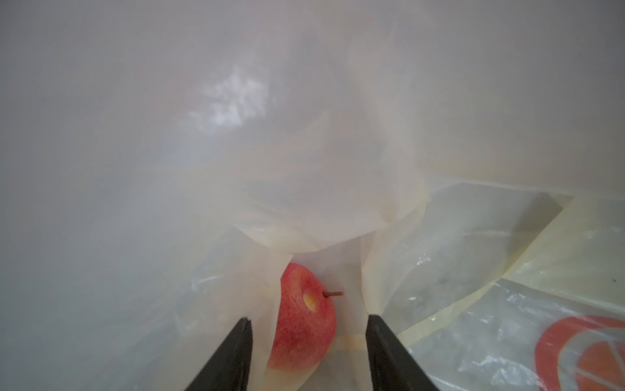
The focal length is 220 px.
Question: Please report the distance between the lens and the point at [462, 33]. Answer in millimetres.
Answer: 242 mm, roughly.

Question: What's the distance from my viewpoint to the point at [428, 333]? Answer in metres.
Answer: About 0.147 m from the camera.

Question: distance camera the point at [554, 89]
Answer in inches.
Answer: It's about 7.3 in away.

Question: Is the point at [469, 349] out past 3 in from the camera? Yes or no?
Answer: Yes

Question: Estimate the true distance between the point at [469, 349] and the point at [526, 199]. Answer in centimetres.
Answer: I'd say 10.8 cm.

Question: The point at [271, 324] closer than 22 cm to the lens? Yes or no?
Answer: Yes

